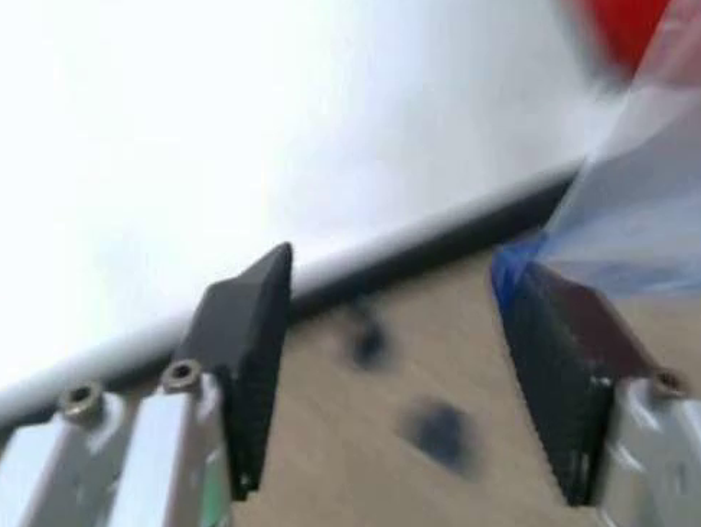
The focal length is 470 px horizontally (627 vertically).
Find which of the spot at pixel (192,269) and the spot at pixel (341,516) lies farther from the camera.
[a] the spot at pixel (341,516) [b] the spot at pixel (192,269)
b
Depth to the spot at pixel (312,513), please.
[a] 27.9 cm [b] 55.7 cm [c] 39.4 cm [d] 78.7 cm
c
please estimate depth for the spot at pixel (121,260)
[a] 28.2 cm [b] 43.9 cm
b
